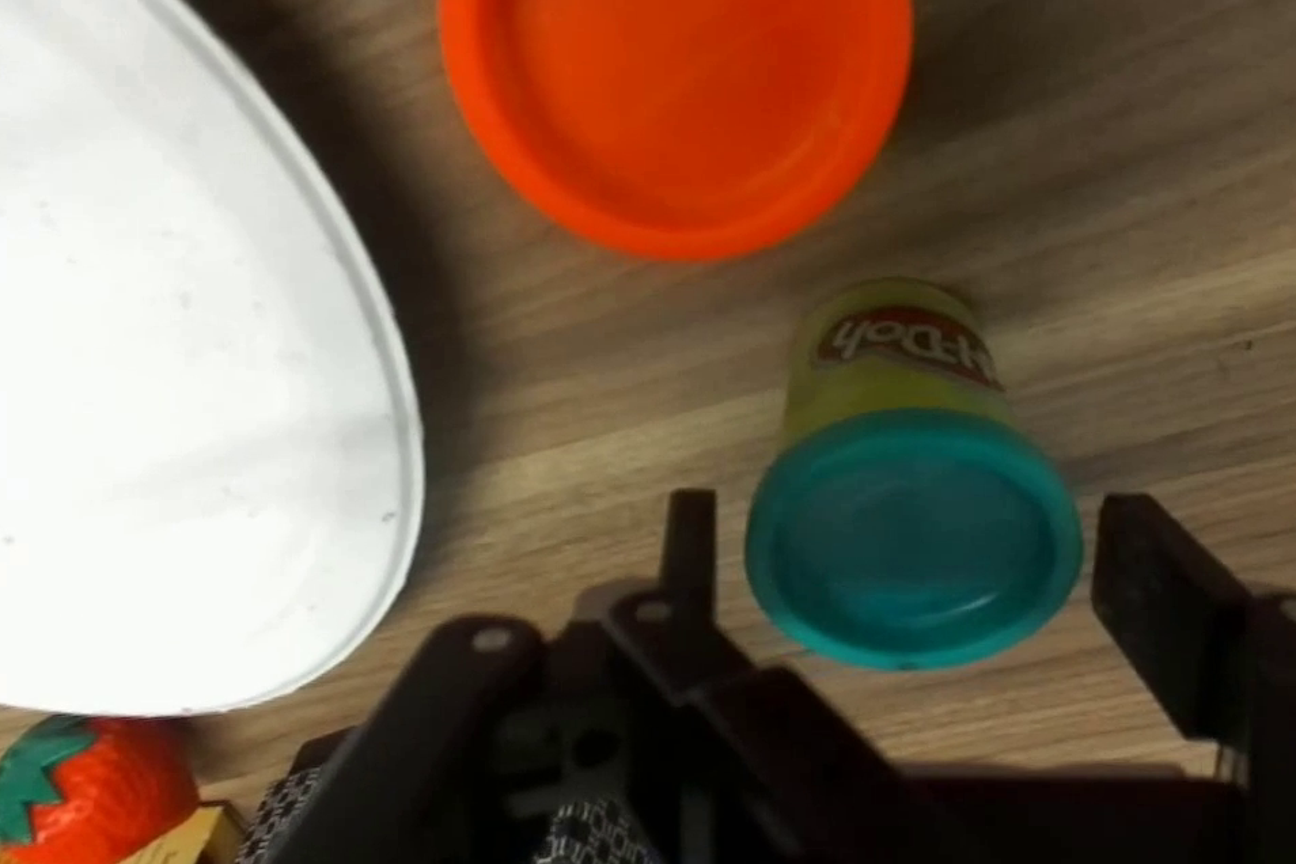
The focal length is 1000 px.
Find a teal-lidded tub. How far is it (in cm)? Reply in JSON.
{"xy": [913, 552], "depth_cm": 14.5}
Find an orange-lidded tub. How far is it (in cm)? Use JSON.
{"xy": [675, 78], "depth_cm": 11.2}
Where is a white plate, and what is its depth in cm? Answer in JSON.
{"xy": [98, 360], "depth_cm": 20.6}
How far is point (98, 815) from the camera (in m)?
0.25
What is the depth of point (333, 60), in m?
0.17
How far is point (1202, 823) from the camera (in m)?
0.09
